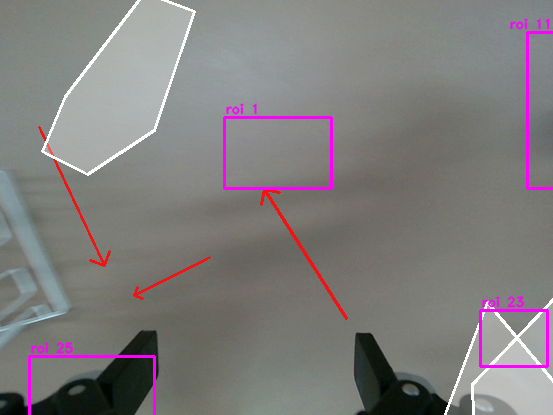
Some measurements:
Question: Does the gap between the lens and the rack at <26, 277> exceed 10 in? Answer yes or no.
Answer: Yes

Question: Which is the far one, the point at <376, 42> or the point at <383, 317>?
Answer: The point at <383, 317>

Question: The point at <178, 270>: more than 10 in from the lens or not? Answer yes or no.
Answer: Yes

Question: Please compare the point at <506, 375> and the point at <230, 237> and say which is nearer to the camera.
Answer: The point at <230, 237>

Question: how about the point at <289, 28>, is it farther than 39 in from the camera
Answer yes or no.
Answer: No

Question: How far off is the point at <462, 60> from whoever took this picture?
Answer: Approximately 19.7 in

